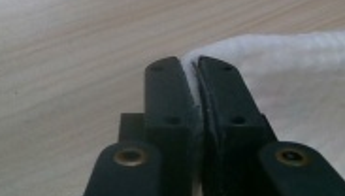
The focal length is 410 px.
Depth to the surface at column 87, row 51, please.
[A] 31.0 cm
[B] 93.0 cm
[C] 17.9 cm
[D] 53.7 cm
[C] 17.9 cm
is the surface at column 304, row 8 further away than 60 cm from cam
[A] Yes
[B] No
[B] No
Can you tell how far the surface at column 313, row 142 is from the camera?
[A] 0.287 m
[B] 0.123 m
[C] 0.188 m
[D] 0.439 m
[C] 0.188 m
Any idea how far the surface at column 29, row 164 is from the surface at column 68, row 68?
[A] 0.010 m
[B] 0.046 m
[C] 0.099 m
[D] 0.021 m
[B] 0.046 m
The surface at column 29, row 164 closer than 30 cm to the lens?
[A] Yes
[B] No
[A] Yes
